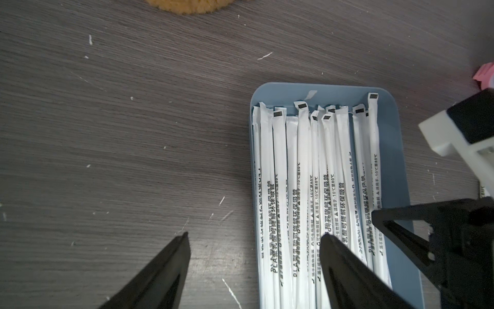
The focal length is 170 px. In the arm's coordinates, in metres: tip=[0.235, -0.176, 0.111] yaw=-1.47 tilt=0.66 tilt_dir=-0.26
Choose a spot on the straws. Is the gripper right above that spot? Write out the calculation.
Straws: pixel (301, 161)
Spot straight below the gripper: (226, 211)
Offset right in the picture ~ 0.088 m
Offset up in the picture ~ 0.052 m
Picture right, in the arm's axes = (cos(yaw), sin(yaw)) = (cos(-1.47), sin(-1.47)) = (0.101, -0.995)
Picture up, in the arm's axes = (-sin(yaw), cos(yaw)) = (0.995, 0.101)
Move = offset right * picture right + offset up * picture up = 0.088 * (0.101, -0.995) + 0.052 * (0.995, 0.101) = (0.061, -0.082) m
New position = tip + move = (0.235, -0.176) + (0.061, -0.082) = (0.296, -0.258) m
Length of the move = sqrt(0.061**2 + (-0.082)**2) = 0.102 m
Lined up (within 0.02 m)? 0.102 >= 0.02, so no
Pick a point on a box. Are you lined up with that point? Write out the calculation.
Box: pixel (393, 139)
Spot straight below the gripper: (226, 211)
Offset right in the picture ~ 0.204 m
Offset up in the picture ~ 0.078 m
Picture right, in the arm's axes = (cos(yaw), sin(yaw)) = (cos(-1.47), sin(-1.47)) = (0.101, -0.995)
Picture up, in the arm's axes = (-sin(yaw), cos(yaw)) = (0.995, 0.101)
Move = offset right * picture right + offset up * picture up = 0.204 * (0.101, -0.995) + 0.078 * (0.995, 0.101) = (0.098, -0.195) m
New position = tip + move = (0.235, -0.176) + (0.098, -0.195) = (0.333, -0.371) m
Length of the move = sqrt(0.098**2 + (-0.195)**2) = 0.218 m
Lined up (within 0.02 m)? 0.218 >= 0.02, so no
